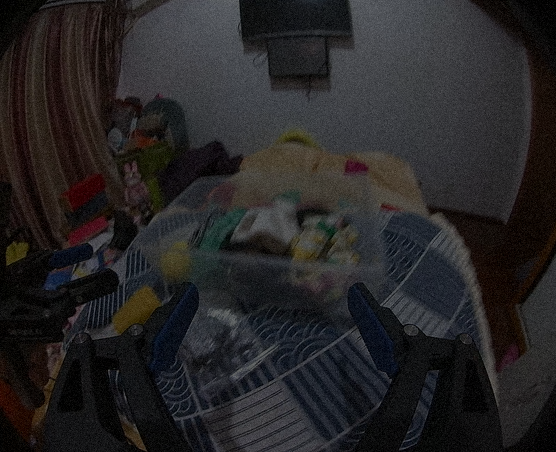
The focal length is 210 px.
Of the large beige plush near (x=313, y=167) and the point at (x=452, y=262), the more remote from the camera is the large beige plush near (x=313, y=167).
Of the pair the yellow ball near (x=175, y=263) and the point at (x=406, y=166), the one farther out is the point at (x=406, y=166).
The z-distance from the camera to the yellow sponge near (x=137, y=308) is 190 millimetres.
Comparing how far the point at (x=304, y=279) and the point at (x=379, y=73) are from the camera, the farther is the point at (x=379, y=73).
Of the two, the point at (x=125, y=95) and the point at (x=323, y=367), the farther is the point at (x=125, y=95).
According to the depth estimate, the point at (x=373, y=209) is 184 millimetres from the camera.
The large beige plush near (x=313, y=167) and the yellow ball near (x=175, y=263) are 618 millimetres apart.
